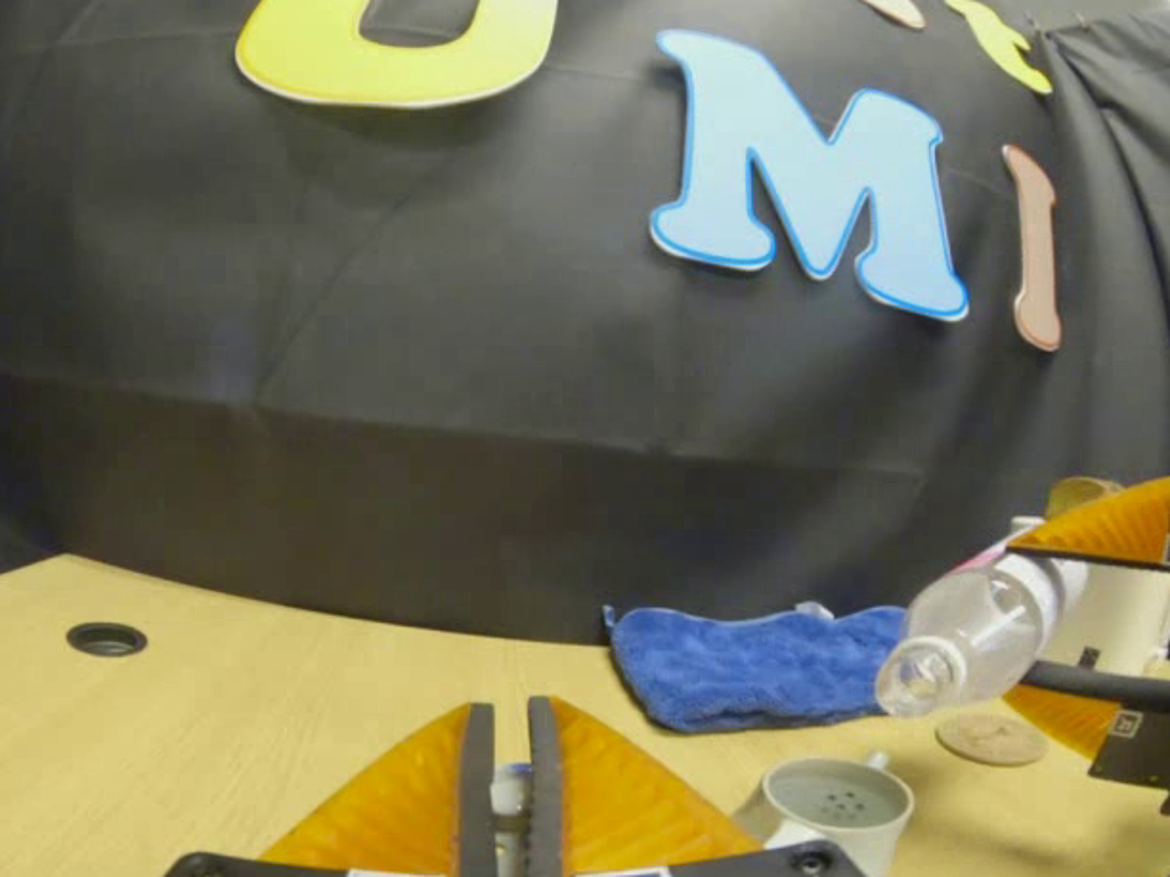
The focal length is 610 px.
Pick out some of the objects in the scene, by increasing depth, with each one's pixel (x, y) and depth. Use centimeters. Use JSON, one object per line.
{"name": "blue cloth", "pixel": [805, 663], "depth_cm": 39.5}
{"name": "blue letter", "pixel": [742, 115], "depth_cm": 49.4}

